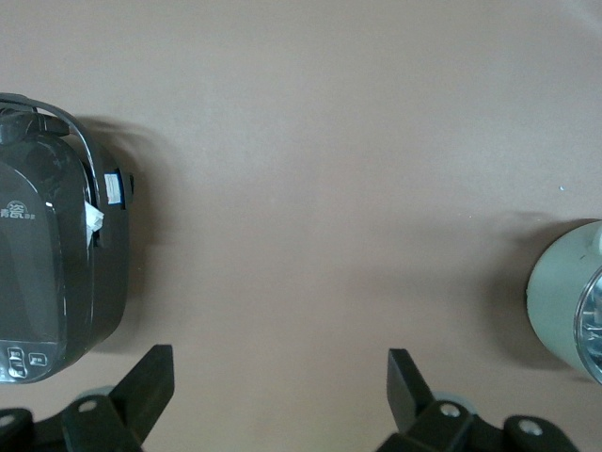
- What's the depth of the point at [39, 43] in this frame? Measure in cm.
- 60.0 centimetres
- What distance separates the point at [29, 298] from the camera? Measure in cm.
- 45.8 centimetres
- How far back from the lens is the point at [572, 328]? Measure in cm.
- 49.2 centimetres
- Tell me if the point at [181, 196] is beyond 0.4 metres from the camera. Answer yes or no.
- yes
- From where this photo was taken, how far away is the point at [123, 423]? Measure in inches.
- 3.5 inches
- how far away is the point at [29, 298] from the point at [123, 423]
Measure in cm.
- 48.0 centimetres
